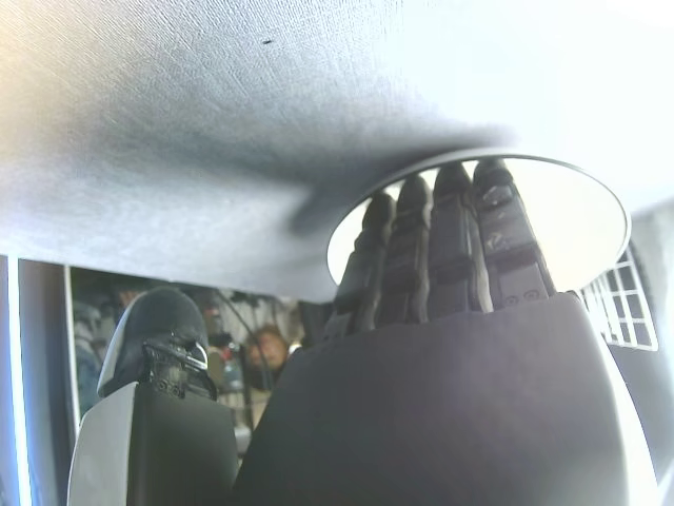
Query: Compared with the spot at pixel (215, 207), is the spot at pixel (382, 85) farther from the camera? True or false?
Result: false
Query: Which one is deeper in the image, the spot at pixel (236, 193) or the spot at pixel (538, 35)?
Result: spot at pixel (236, 193)
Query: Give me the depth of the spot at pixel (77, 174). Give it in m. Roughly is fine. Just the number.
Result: 0.13
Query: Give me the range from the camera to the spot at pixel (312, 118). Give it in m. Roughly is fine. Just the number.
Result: 0.13
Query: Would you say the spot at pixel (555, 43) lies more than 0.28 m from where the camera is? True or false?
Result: false
